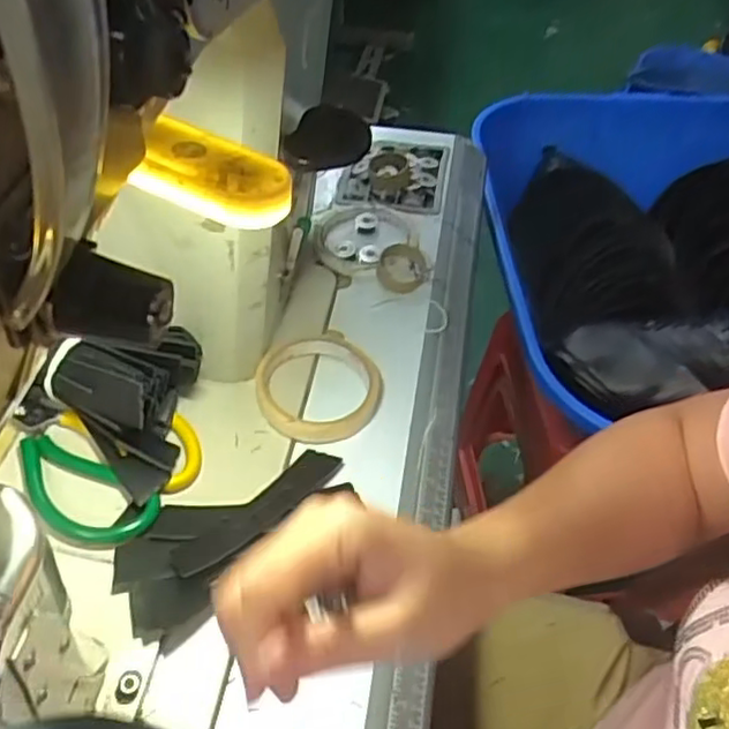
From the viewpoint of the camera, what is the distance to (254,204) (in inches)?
9.86

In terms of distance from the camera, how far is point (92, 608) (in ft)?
1.403

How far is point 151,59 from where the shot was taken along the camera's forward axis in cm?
15.0

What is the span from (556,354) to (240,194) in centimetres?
52.5

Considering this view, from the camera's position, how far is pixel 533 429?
1121 mm

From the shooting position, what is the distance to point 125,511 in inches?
18.86

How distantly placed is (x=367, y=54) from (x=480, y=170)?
1559 mm

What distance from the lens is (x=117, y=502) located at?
479 millimetres

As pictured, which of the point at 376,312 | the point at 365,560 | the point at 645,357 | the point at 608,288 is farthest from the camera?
the point at 608,288

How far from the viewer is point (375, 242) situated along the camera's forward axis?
0.668 meters

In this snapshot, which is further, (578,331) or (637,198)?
(637,198)

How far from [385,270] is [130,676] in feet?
1.208

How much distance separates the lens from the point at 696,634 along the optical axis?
304 mm

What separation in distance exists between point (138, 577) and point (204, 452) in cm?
9.7

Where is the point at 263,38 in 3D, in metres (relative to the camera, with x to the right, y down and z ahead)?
(-0.048, -0.154, 0.354)

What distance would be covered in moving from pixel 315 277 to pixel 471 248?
0.524 ft

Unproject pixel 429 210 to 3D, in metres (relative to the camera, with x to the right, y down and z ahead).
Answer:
(0.062, -0.146, 0.713)

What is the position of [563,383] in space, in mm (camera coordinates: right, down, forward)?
(184, 18, 695)

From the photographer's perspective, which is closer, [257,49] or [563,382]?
[257,49]

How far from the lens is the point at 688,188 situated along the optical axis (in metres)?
1.011

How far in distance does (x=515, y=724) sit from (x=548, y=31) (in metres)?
2.322

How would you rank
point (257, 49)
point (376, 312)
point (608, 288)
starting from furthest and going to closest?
point (608, 288)
point (376, 312)
point (257, 49)

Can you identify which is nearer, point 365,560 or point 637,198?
point 365,560
